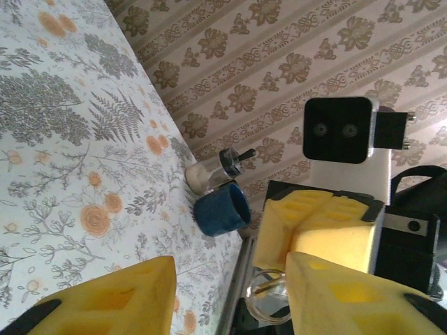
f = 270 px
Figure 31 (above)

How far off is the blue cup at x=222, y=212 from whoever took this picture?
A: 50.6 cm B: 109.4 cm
A
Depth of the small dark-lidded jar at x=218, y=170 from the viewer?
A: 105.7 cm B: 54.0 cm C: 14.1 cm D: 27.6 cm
B
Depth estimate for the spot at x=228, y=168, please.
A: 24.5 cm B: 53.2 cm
B
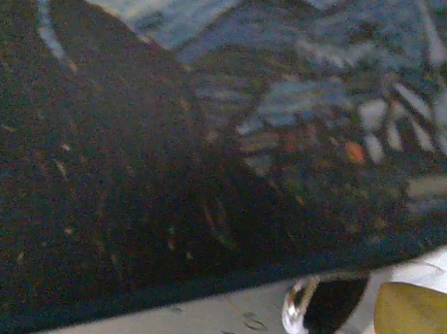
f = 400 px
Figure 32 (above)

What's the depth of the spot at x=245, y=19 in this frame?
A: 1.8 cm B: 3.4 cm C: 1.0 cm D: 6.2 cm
D
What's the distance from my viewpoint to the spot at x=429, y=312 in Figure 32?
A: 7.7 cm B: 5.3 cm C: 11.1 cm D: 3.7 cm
A
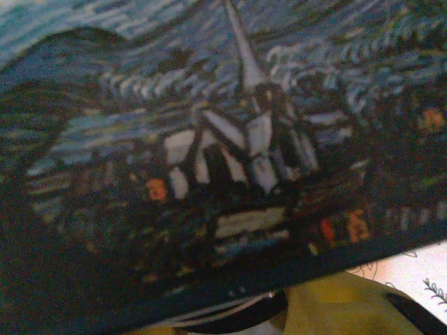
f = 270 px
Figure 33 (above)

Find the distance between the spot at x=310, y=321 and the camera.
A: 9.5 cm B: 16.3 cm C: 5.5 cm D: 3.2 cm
C
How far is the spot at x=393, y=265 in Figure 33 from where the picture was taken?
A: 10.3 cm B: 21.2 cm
A
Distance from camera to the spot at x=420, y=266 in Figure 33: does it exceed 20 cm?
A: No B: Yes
A
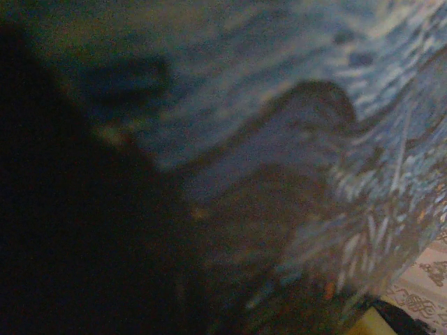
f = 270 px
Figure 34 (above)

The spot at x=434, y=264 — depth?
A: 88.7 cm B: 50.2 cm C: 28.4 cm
B
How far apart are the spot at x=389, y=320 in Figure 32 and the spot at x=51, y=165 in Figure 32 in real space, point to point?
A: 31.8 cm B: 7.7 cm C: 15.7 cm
B
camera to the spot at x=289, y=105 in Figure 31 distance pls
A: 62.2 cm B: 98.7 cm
A
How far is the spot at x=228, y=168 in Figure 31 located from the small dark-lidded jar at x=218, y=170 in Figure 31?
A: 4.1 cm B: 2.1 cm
B
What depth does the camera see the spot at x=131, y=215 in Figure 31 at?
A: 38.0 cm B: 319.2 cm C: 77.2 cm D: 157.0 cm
A
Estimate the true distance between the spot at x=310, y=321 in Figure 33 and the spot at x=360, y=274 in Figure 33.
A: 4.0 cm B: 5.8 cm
B
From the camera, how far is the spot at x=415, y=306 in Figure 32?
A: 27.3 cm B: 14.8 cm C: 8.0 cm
C
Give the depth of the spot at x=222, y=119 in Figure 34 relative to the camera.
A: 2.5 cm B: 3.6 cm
B
